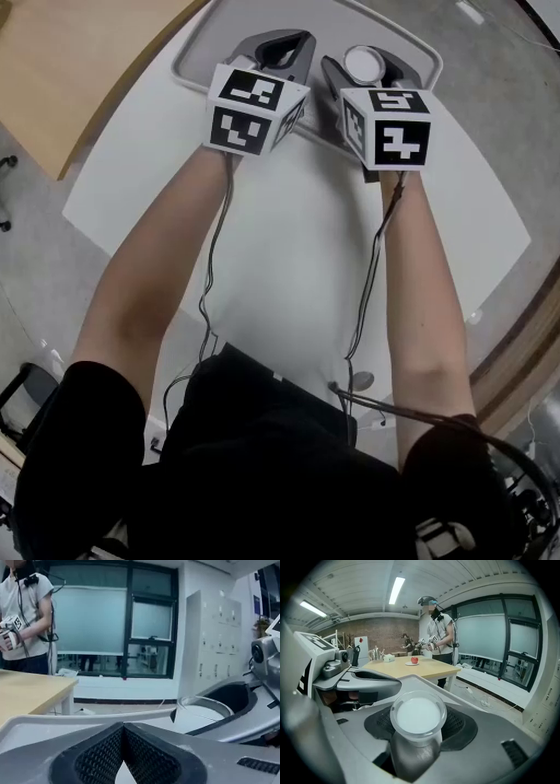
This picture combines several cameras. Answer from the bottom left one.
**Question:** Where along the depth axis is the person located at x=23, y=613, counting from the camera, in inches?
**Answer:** Close to 22.3 inches.

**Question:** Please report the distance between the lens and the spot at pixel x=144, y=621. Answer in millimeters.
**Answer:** Its depth is about 2295 millimeters.

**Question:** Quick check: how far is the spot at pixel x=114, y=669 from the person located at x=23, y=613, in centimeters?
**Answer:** Around 183.7 centimeters.

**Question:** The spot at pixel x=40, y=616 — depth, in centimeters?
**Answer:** Maybe 63.7 centimeters.

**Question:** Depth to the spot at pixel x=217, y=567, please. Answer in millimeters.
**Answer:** 1972 millimeters.

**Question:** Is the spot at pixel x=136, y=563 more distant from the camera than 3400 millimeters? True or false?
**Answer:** False.

